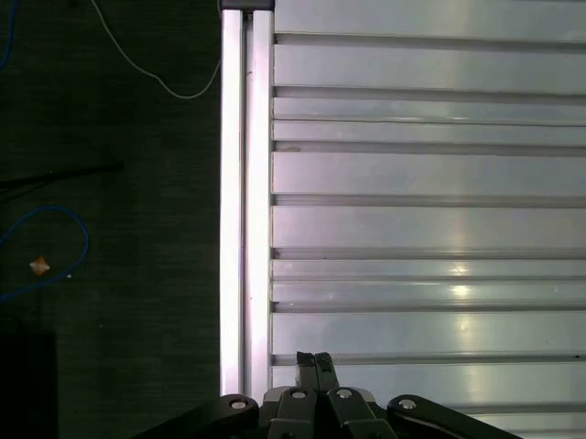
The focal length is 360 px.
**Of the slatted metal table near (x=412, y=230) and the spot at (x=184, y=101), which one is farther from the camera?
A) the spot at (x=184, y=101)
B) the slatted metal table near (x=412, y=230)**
A

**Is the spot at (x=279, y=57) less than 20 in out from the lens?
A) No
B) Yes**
B

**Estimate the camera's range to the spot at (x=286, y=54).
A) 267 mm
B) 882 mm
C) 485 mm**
A

